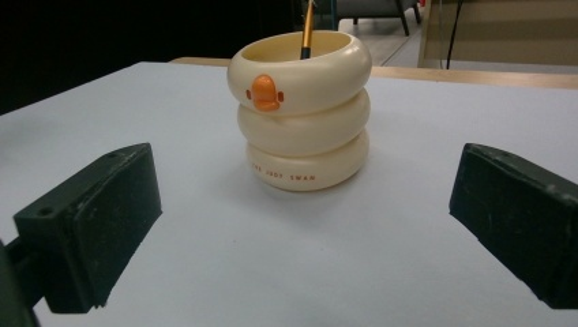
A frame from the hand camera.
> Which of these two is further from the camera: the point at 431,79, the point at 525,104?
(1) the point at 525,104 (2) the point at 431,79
(2)
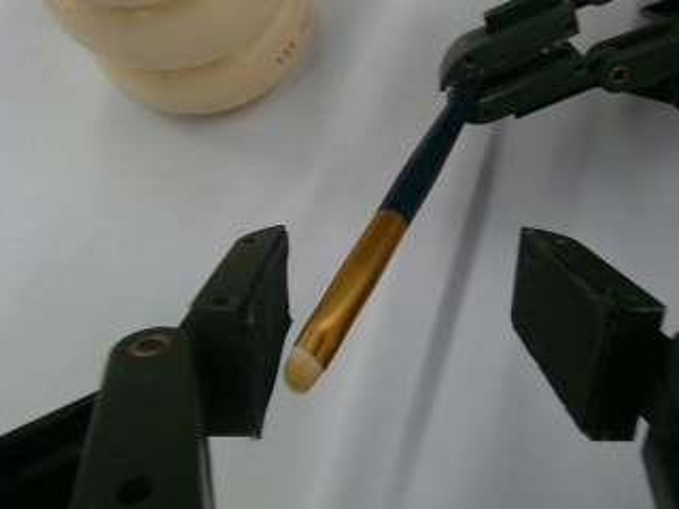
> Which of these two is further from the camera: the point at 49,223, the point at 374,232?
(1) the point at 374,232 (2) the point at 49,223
(2)
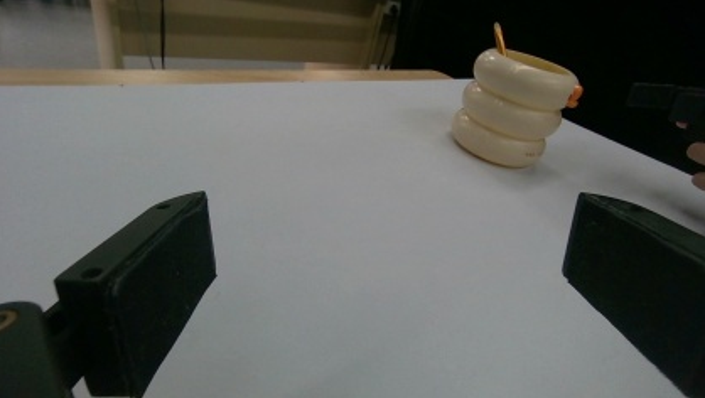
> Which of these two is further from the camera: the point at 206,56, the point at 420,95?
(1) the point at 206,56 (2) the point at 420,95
(1)
